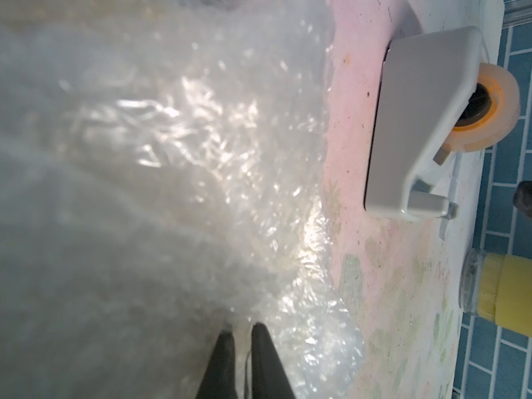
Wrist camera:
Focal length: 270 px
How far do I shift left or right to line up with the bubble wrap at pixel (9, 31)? Left: 2.0in.
